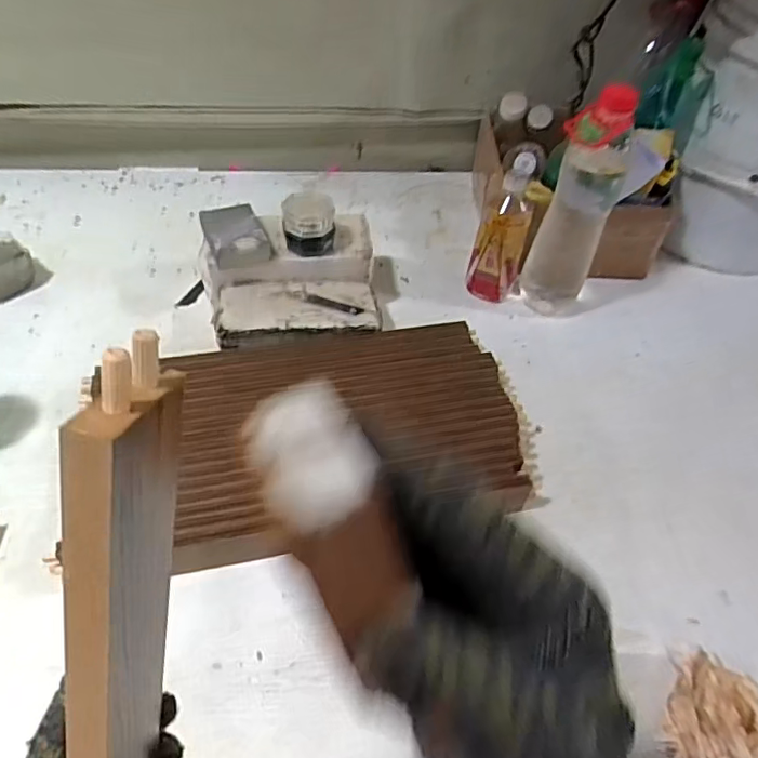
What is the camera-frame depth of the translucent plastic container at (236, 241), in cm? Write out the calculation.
Edges: (206, 242), (266, 230)
Real size across the view ≈ 8.0 cm
Apparent size = √((266 − 206)² + (242 − 230)²) = 61 px
Focal length ≈ 620 px
Depth = focal length × real size ÷ apparent size = 620 × 8.0 ÷ 61 = 81.3 cm
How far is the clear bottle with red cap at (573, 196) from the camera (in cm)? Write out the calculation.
Edges: (619, 83), (545, 311)
Real size across the view ≈ 31.2 cm
Apparent size = √((619 − 545)² + (311 − 83)²) = 240 px
Depth = focal length × real size ÷ apparent size = 620 × 31.2 ÷ 240 = 80.6 cm
